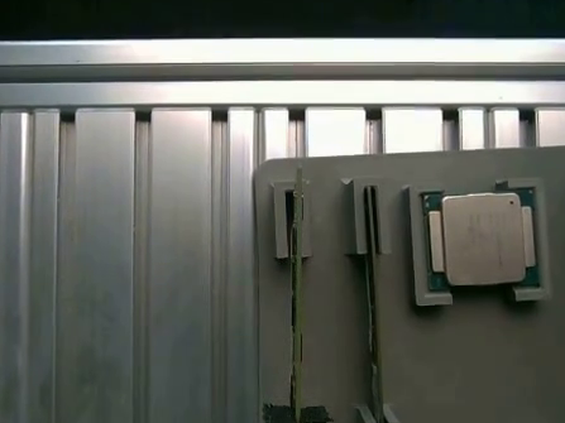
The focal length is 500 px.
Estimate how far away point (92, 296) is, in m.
0.254
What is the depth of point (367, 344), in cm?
24.4
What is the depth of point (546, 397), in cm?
24.4
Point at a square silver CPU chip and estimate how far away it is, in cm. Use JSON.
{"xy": [482, 224], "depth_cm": 23.3}
